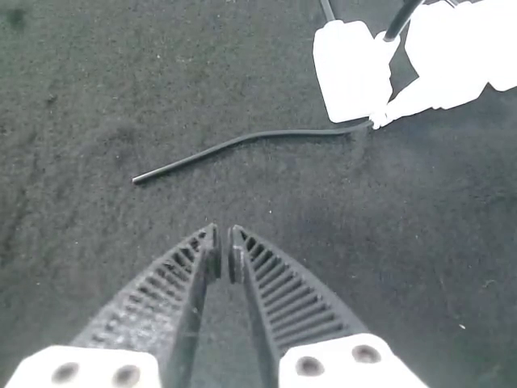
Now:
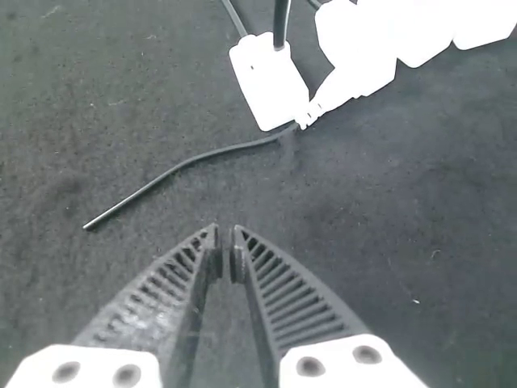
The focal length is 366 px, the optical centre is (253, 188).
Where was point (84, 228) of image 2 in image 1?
[132, 181]
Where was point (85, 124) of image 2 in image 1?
[148, 75]
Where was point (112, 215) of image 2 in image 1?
[163, 174]
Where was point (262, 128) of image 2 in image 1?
[331, 119]
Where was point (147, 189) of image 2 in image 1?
[204, 155]
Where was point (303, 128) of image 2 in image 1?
[375, 127]
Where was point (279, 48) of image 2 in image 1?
[389, 40]
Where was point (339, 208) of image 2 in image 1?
[399, 216]
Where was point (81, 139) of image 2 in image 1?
[142, 89]
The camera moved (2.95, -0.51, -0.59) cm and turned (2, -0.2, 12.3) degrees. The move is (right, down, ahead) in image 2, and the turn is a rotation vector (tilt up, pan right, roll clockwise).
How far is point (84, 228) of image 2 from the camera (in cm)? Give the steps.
Match in image 1: (132, 181)
Lens distortion: small
Corrected for the turn = (132, 181) rotated by (-2, 0.2, -12.3) degrees = (136, 219)
Parallax in x = 136 − 84 = 52 px
Pixels from centre = 136 − 253 = -117 px
Depth = (focal length × move right − pixels from centre × move ahead) / parallax = (366 × 2.95 − (-117) × (-0.59)) / 52 = (1079.7 − 69.03) / 52 = 1010.67 / 52 = 19.4 cm
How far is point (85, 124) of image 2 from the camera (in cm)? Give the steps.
Match in image 1: (148, 75)
Lens distortion: small
Corrected for the turn = (148, 75) rotated by (-2, 0.2, -12.3) degrees = (130, 113)
Parallax in x = 130 − 85 = 45 px
Pixels from centre = 130 − 253 = -123 px
Depth = (focal length × move right − pixels from centre × move ahead) / parallax = (366 × 2.95 − (-123) × (-0.59)) / 45 = (1079.7 − 72.57) / 45 = 1007.13 / 45 = 22.4 cm
